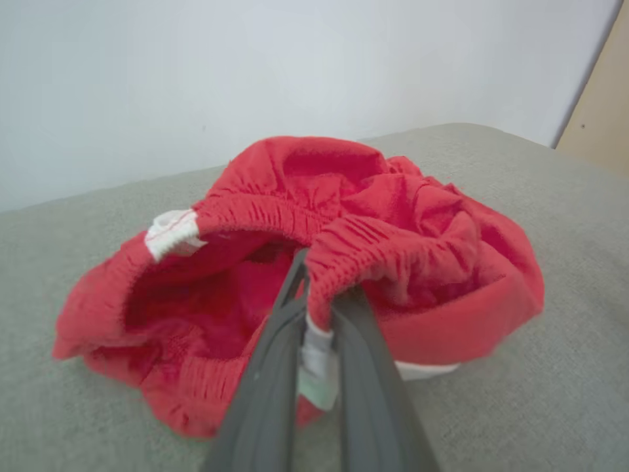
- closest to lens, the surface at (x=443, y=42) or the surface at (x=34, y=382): the surface at (x=34, y=382)
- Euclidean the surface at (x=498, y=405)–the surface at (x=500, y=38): 86.0 centimetres
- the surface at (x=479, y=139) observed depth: 53.2 centimetres
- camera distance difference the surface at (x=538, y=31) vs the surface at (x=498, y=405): 63.4 centimetres
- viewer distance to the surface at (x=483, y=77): 77.2 centimetres
